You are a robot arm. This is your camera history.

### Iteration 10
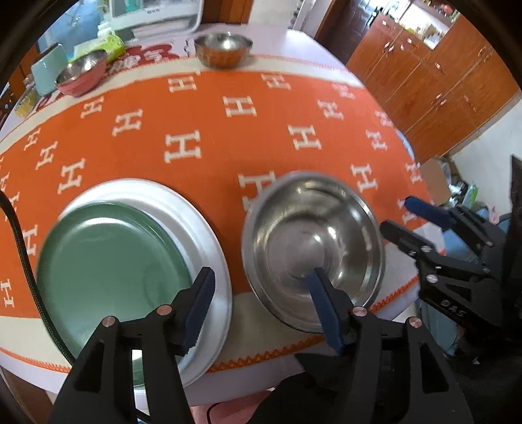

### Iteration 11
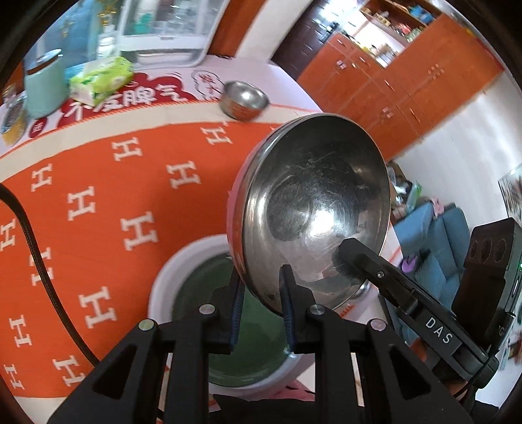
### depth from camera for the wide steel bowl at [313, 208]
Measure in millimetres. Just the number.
150

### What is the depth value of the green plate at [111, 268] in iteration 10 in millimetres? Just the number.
151

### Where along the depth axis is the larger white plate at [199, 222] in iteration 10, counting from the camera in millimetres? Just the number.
186

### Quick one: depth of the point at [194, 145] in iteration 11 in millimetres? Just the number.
329

